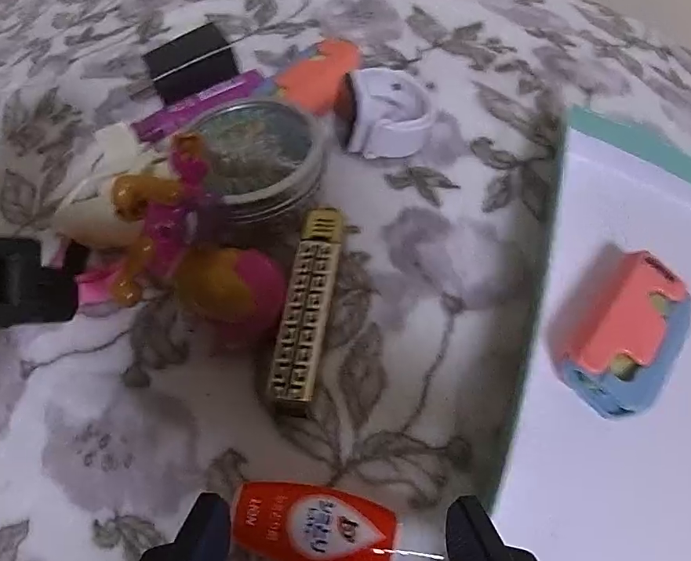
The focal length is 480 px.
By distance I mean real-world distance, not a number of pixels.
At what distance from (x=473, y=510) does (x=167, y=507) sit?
116mm

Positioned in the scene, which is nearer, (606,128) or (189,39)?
(606,128)

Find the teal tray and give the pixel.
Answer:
(542, 327)

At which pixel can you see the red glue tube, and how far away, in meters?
(314, 528), 0.132 meters

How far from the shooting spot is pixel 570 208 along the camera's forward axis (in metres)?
0.217

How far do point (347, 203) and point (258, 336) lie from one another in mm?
82

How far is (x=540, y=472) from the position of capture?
155 mm

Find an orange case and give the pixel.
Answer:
[628,334]

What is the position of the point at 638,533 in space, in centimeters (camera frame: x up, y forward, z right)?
(-8.9, 14.0, 11.3)

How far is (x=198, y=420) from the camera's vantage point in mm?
170

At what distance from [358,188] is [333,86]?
6.4 cm

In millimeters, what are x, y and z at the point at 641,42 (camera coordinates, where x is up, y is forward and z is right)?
(217, 319, 246)

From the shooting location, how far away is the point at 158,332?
0.190 metres

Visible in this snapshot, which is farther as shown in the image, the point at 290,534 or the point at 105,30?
the point at 105,30

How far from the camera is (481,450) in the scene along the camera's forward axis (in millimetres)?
162

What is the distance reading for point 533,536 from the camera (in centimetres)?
14.3

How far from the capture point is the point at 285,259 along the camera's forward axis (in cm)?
20.5

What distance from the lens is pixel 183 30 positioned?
0.322 meters

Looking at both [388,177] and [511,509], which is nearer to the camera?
[511,509]

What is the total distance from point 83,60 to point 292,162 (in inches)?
10.00
